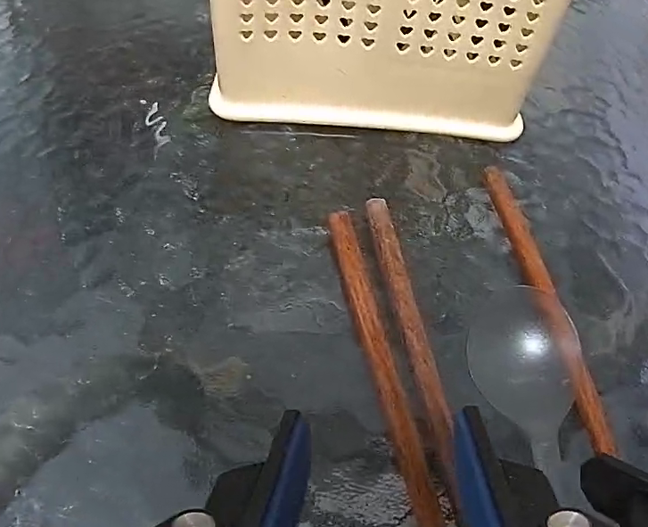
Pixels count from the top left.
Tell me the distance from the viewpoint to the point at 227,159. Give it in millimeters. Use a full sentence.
The point at 227,159 sits 203 millimeters from the camera.
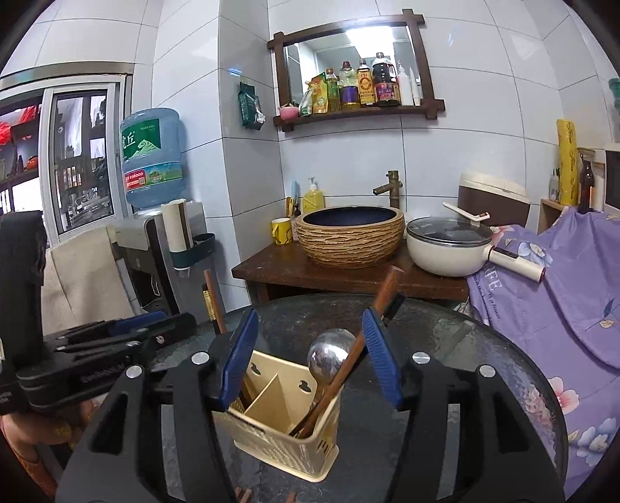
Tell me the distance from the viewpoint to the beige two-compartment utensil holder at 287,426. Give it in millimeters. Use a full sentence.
The beige two-compartment utensil holder at 287,426 sits 223 millimeters from the camera.
